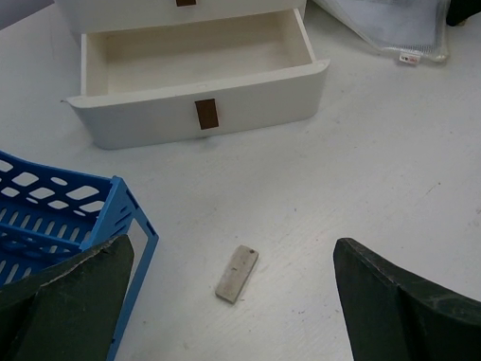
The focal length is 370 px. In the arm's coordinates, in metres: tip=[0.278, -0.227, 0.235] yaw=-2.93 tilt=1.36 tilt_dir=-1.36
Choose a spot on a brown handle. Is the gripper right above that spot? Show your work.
Brown handle: at (206, 107)
Spot straight below the gripper: (238, 330)
Offset right in the picture ≈ -0.035 m
Offset up in the picture ≈ 0.209 m
Picture right, in the arm's axes = (cos(yaw), sin(yaw)) = (cos(-2.93), sin(-2.93)) = (-0.978, -0.210)
Picture up, in the arm's axes = (-sin(yaw), cos(yaw)) = (0.210, -0.978)
Move = offset right × picture right + offset up × picture up = -0.035 × (-0.978, -0.210) + 0.209 × (0.210, -0.978) = (0.078, -0.197) m
Goal = tip + move = (0.278, -0.227) + (0.078, -0.197) = (0.356, -0.424) m
Distance to move = √(0.078² + (-0.197)²) = 0.212 m
Lined up (within 0.02 m)? 0.212 ≥ 0.02, so no
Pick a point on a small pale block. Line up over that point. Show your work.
Small pale block: at (240, 266)
Spot straight below the gripper: (238, 330)
Offset right in the picture ≈ 0.001 m
Offset up in the picture ≈ 0.057 m
Picture right, in the arm's axes = (cos(yaw), sin(yaw)) = (cos(-2.93), sin(-2.93)) = (-0.978, -0.210)
Picture up, in the arm's axes = (-sin(yaw), cos(yaw)) = (0.210, -0.978)
Move = offset right × picture right + offset up × picture up = 0.001 × (-0.978, -0.210) + 0.057 × (0.210, -0.978) = (0.011, -0.056) m
Goal = tip + move = (0.278, -0.227) + (0.011, -0.056) = (0.289, -0.283) m
Distance to move = √(0.011² + (-0.056)²) = 0.057 m
Lined up already (within 0.02 m)? 0.057 ≥ 0.02, so no
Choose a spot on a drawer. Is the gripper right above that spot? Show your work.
Drawer: at (263, 53)
Spot straight below the gripper: (238, 330)
Offset right in the picture ≈ 0.028 m
Offset up in the picture ≈ 0.336 m
Picture right, in the arm's axes = (cos(yaw), sin(yaw)) = (cos(-2.93), sin(-2.93)) = (-0.978, -0.210)
Picture up, in the arm's axes = (-sin(yaw), cos(yaw)) = (0.210, -0.978)
Move = offset right × picture right + offset up × picture up = 0.028 × (-0.978, -0.210) + 0.336 × (0.210, -0.978) = (0.043, -0.334) m
Goal = tip + move = (0.278, -0.227) + (0.043, -0.334) = (0.321, -0.561) m
Distance to move = √(0.043² + (-0.334)²) = 0.337 m
Lined up (within 0.02 m)? 0.337 ≥ 0.02, so no
